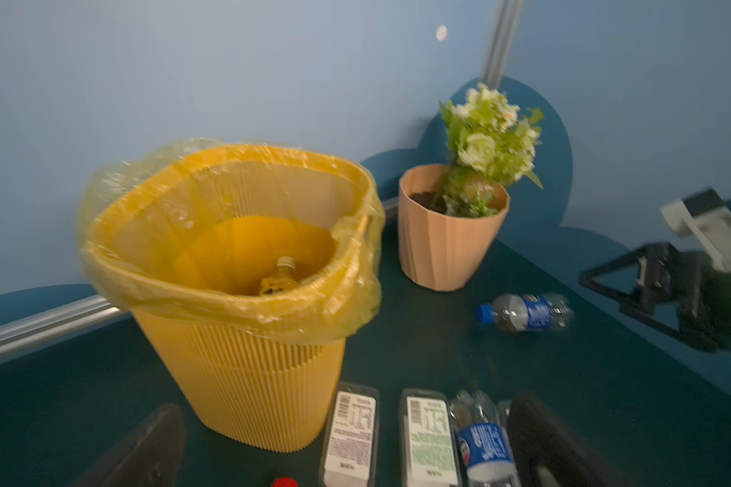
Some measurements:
Scanning upward from the bottom edge of the image, which of the barcoded white label @ (348, 459) or the yellow-label bottle @ (277, 280) do you hit last?
[A] the barcoded white label [B] the yellow-label bottle
Answer: B
Which of the image's two halves, right or left, should you print if you want the part of the yellow bin @ (181, 248) out of the print?
[A] right [B] left
Answer: A
Suppose a hand presses on the camera-view right side of the yellow-label bottle @ (277, 280) and shoves it sideways; will the yellow-label bottle @ (277, 280) go toward the gripper or away from the gripper?
[A] toward the gripper [B] away from the gripper
Answer: B
Suppose I mirror this picture across its vertical axis. Would the yellow bin @ (181, 248) then appear on the right or left?
[A] right [B] left
Answer: A
